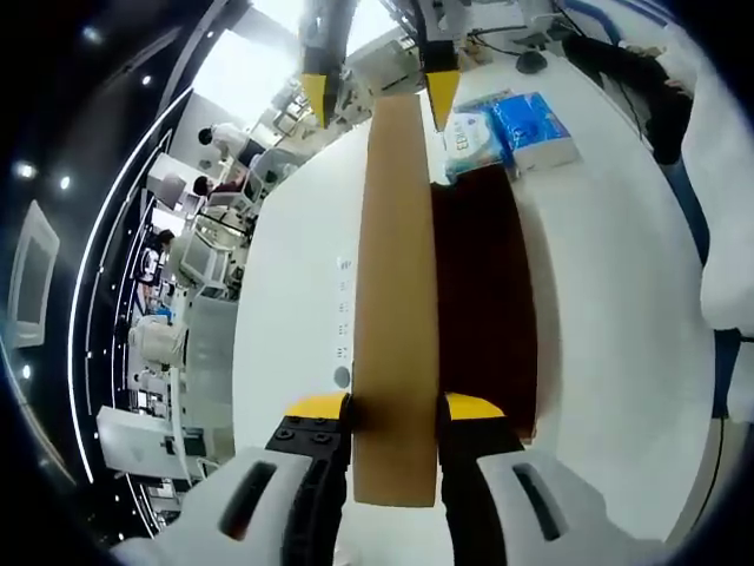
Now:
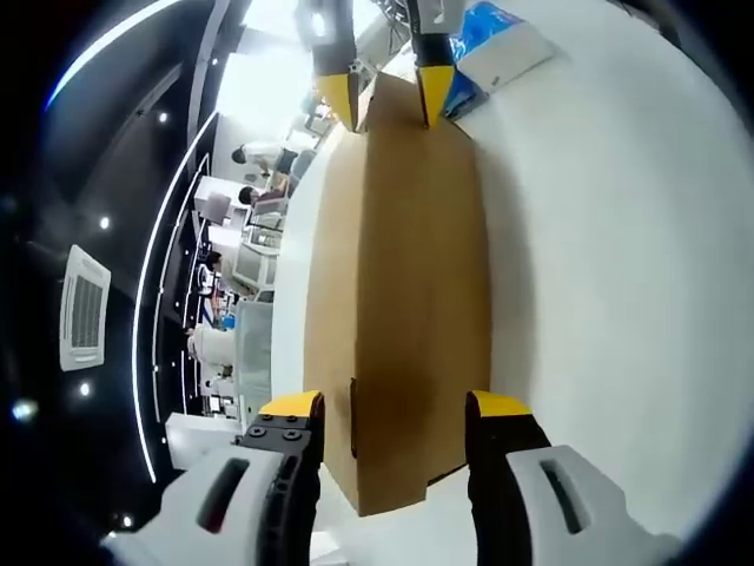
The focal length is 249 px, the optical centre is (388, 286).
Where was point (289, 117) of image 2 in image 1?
[259, 109]
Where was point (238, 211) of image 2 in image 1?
[190, 198]
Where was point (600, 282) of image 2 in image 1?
[585, 320]
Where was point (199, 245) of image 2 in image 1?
[142, 227]
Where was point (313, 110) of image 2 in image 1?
[286, 107]
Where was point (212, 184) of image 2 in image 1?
[168, 164]
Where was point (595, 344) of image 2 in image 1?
[581, 353]
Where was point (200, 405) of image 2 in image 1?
[127, 399]
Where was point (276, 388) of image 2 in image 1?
[240, 394]
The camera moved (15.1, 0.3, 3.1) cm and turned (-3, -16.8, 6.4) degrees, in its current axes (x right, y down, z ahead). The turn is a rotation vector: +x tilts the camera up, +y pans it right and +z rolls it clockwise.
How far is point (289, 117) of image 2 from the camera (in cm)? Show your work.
In image 1: (259, 109)
Lens distortion: too large to triangulate
Depth by eye: about 318.4 cm
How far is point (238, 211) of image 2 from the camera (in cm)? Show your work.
In image 1: (190, 198)
Lens distortion: too large to triangulate
Depth by eye: about 298.7 cm
